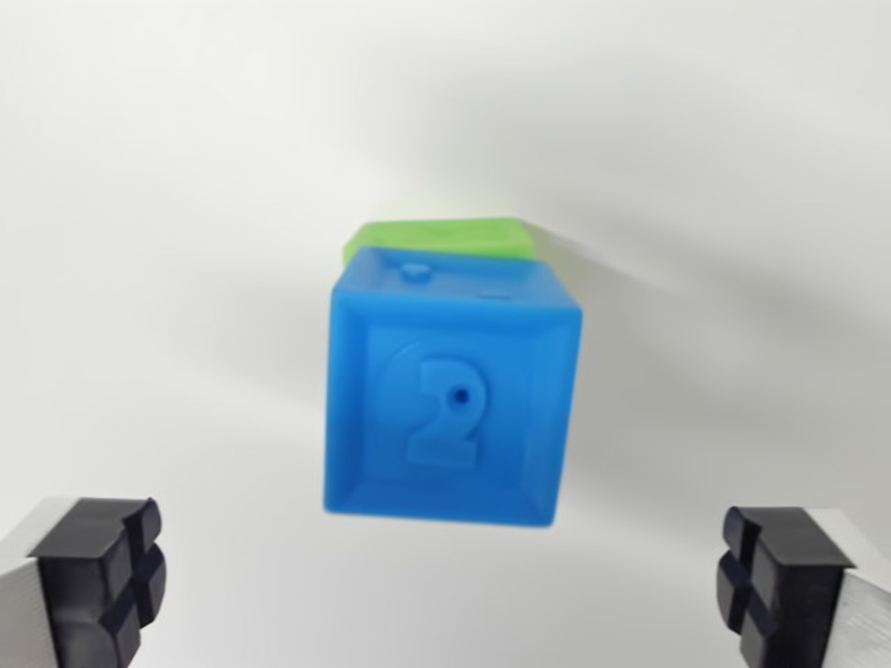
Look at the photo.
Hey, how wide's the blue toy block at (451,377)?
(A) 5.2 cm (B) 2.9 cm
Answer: A
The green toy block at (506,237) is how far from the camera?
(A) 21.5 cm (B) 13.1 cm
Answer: A
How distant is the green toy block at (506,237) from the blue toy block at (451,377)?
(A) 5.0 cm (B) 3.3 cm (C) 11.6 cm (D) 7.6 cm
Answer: D
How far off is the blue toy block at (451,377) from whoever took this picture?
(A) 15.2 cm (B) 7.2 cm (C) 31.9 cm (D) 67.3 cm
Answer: A
